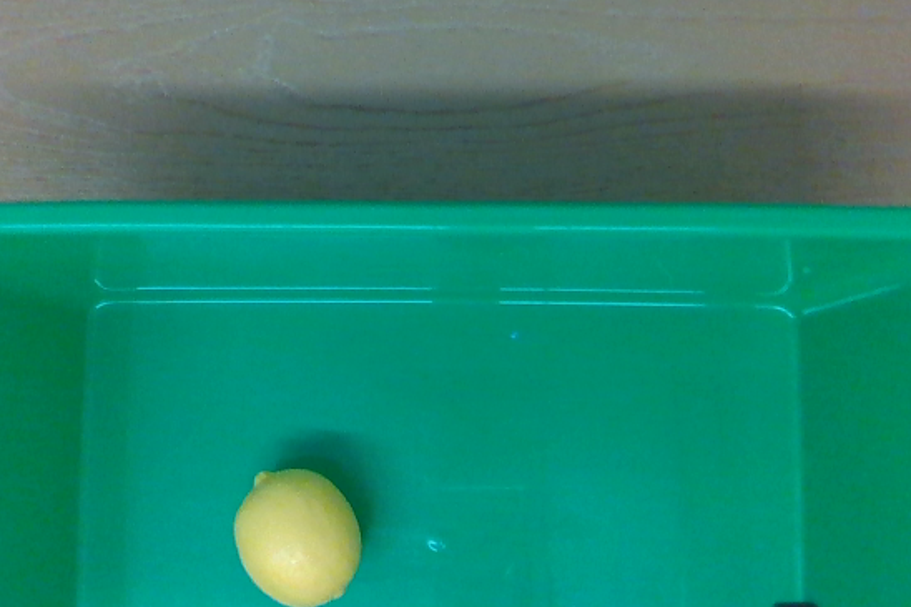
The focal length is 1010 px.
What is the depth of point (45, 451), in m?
0.47
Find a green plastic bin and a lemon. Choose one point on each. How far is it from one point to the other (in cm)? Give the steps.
Green plastic bin: at (604, 428), depth ≈ 48.7 cm
Lemon: at (298, 539), depth ≈ 43.7 cm
Difference in the image plane ≈ 14.5 cm
Depth difference = 48.7 − 43.7 = 5.0 cm
Total distance = √(difference in the image plane² + depth difference²) = √(14.5² + 5.0²) = 15.3 cm
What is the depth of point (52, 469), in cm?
47.0
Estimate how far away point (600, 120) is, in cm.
50.1
